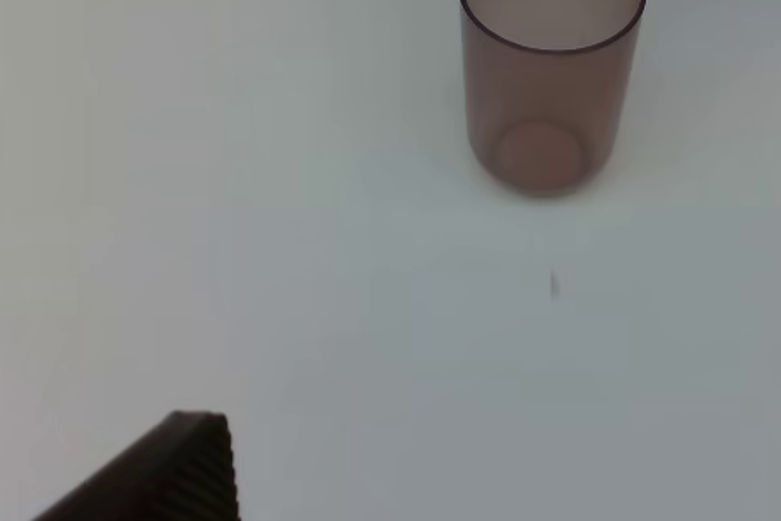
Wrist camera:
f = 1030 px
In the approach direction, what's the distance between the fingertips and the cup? Around 23.9 centimetres
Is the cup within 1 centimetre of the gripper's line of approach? No
